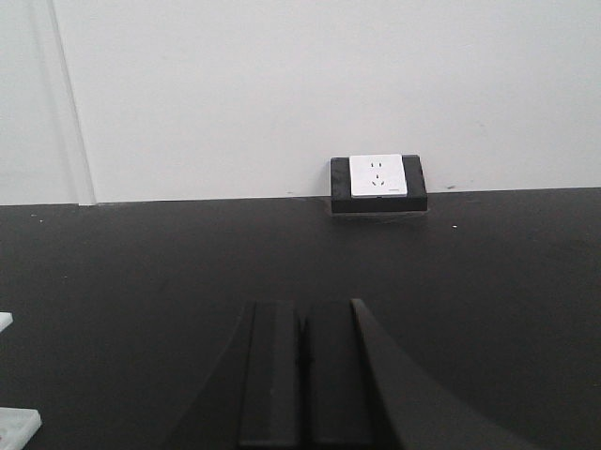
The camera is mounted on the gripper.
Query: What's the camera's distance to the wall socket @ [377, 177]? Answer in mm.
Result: 725
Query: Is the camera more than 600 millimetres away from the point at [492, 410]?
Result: No.
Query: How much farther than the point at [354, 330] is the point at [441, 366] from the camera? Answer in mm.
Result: 278
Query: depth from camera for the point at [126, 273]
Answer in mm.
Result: 564
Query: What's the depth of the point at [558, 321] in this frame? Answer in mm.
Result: 427
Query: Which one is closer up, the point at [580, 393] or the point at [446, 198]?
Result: point at [580, 393]
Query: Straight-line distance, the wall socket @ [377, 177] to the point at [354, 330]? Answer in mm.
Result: 640
